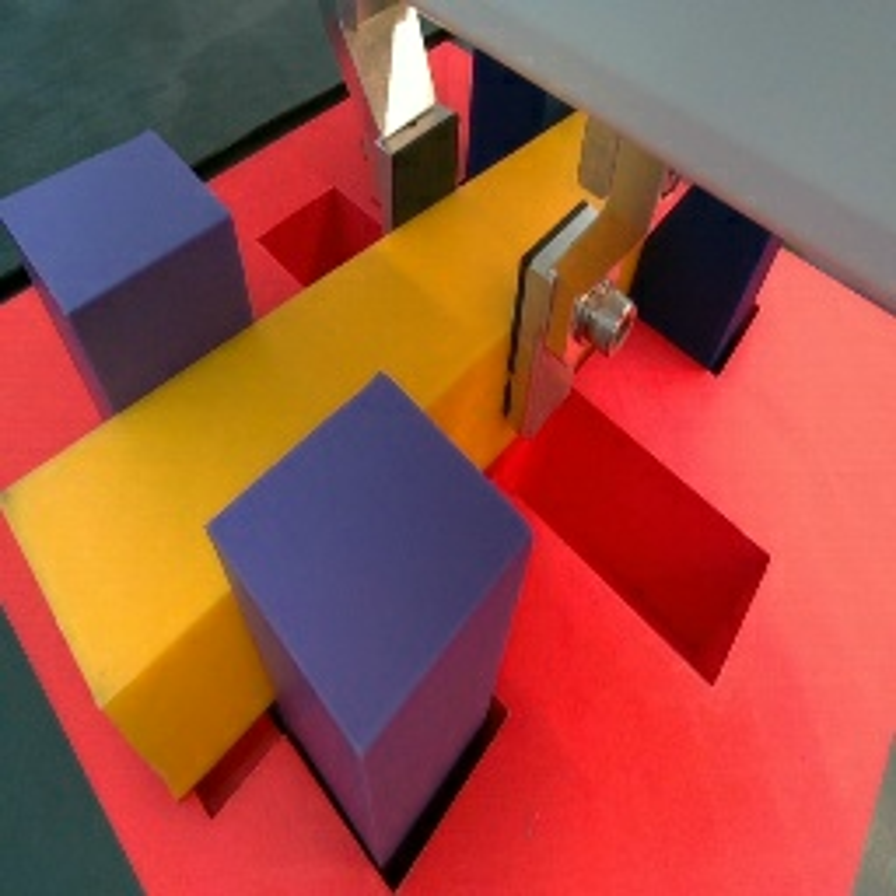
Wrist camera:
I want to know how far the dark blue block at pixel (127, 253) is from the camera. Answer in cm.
9.1
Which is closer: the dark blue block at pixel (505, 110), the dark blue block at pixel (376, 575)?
dark blue block at pixel (376, 575)
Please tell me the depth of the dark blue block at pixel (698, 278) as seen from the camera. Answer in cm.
15.4
